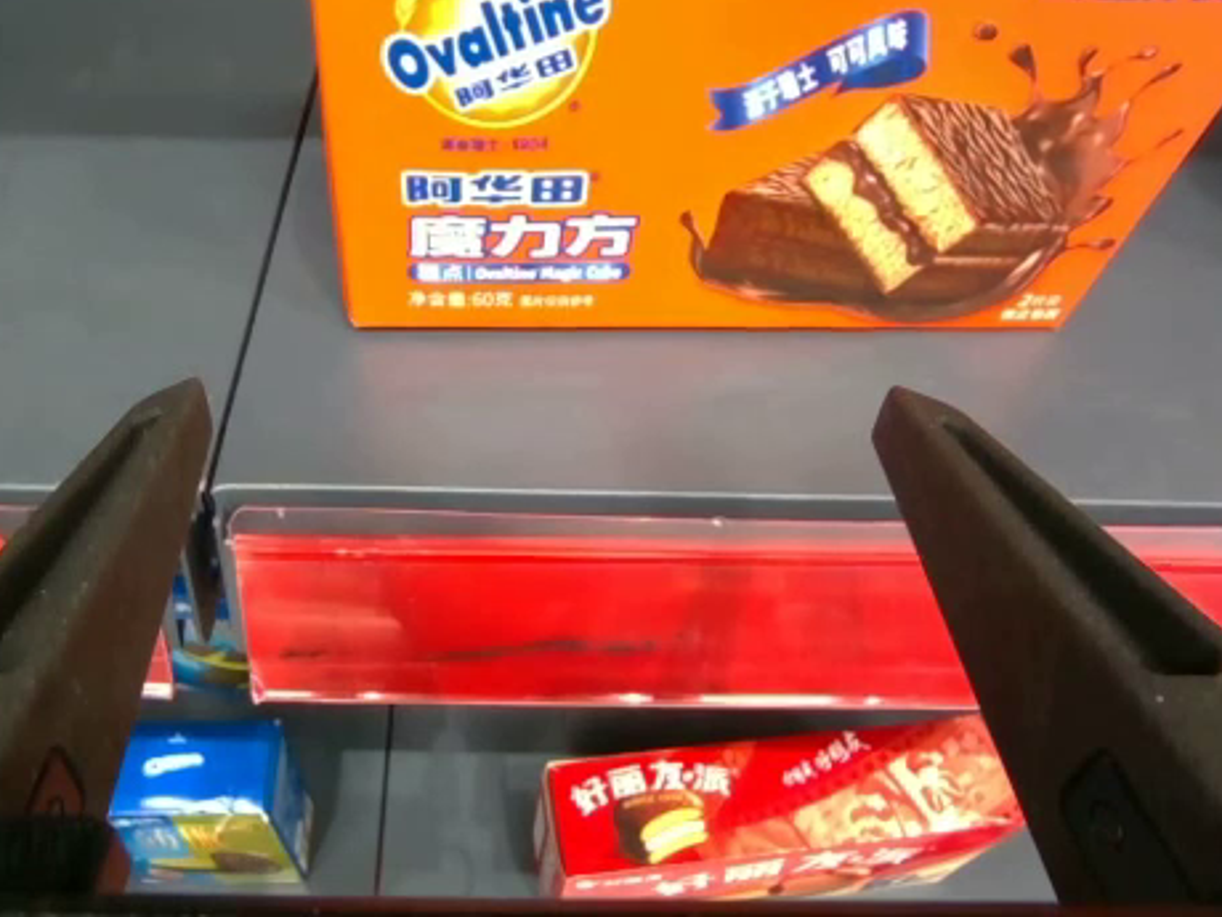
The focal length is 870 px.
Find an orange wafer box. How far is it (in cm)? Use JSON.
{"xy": [747, 144], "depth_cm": 18.2}
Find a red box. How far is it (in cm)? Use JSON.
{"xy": [848, 812], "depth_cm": 44.2}
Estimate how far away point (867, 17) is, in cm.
16.2
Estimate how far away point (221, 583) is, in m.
0.197
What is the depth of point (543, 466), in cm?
19.4
